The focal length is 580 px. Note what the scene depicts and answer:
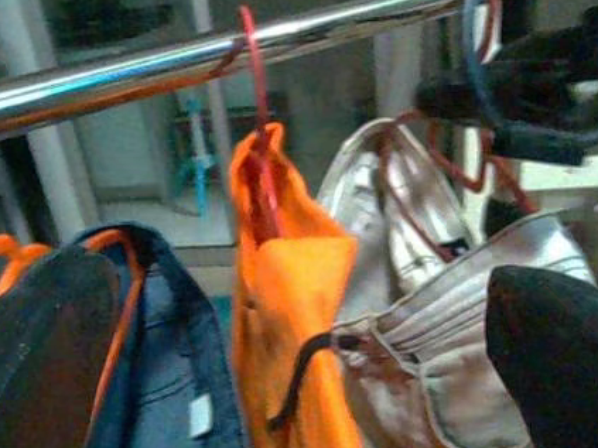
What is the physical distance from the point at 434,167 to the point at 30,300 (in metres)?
0.424

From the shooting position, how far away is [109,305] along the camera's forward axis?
92 mm

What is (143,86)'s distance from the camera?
227 millimetres

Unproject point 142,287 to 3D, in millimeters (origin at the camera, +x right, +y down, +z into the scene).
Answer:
(-93, 38, 337)

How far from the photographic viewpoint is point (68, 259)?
8.9 cm

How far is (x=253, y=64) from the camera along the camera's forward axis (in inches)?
10.30

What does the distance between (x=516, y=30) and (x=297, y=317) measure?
0.854ft

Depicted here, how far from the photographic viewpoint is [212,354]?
0.958ft

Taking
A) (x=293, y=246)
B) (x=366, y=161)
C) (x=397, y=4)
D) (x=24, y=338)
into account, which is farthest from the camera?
(x=366, y=161)

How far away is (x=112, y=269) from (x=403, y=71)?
50.62 inches

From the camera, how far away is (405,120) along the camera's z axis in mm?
459

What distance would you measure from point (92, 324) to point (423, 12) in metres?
0.281

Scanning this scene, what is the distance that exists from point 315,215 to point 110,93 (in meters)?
0.106

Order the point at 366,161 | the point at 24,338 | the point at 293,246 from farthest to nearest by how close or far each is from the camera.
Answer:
1. the point at 366,161
2. the point at 293,246
3. the point at 24,338

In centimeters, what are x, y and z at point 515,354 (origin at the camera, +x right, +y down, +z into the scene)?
(3.5, 2.1, 9.6)

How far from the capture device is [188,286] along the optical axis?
330mm

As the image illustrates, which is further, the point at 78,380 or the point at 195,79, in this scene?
the point at 195,79

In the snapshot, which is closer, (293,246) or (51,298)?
(51,298)

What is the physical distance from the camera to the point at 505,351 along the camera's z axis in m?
0.099

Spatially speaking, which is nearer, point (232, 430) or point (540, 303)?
point (540, 303)

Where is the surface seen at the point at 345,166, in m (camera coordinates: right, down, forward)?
(0.040, -0.050, 0.499)

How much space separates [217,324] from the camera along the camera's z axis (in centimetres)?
30.0
